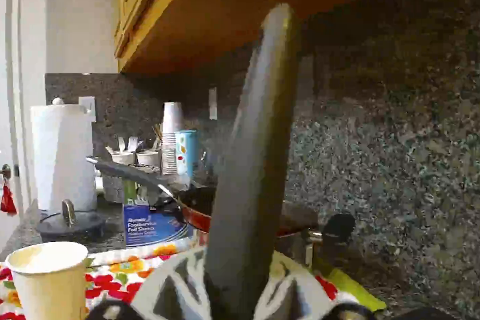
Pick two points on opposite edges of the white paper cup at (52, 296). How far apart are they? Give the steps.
Physical size ≈ 7.0 cm
Opposite edges: (22, 307), (85, 285)
Apparent size = √((85 − 22)² + (307 − 285)²) = 67 px
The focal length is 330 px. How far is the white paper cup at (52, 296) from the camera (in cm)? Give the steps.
Depth = focal length × physical size / apparent size = 330 × 7.0 / 67 = 34.5 cm
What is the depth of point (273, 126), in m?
0.082
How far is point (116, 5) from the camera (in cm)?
144.7
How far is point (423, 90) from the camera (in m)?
0.435
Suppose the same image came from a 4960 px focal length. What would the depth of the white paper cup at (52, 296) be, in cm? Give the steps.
Depth = focal length × physical size / apparent size = 4960 × 7.0 / 67 = 518.2 cm
